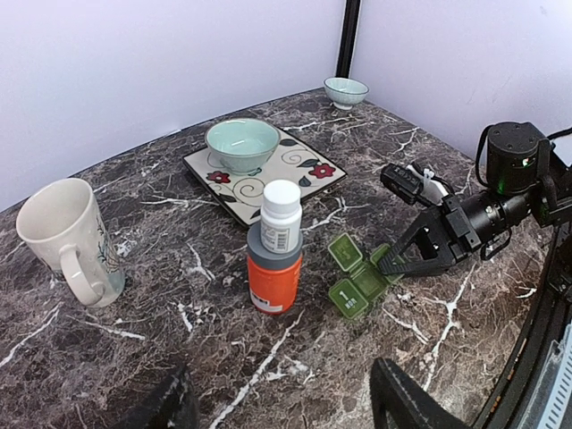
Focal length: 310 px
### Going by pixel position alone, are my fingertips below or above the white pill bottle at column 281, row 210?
below

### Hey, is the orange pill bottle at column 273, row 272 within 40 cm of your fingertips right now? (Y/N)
Y

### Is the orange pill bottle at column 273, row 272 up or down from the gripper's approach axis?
down

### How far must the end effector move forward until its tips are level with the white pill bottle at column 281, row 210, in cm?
14.9

